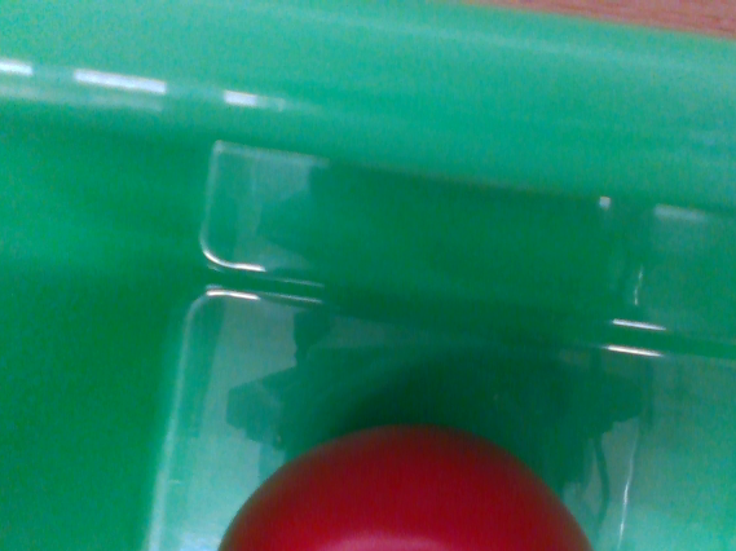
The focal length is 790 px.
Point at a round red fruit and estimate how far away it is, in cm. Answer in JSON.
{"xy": [405, 530], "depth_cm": 12.4}
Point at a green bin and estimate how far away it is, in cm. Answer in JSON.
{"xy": [417, 245], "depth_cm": 18.1}
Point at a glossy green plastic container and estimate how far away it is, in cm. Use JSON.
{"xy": [106, 388], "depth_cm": 16.4}
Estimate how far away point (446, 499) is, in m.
0.127
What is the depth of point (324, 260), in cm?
18.2
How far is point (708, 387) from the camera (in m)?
0.183
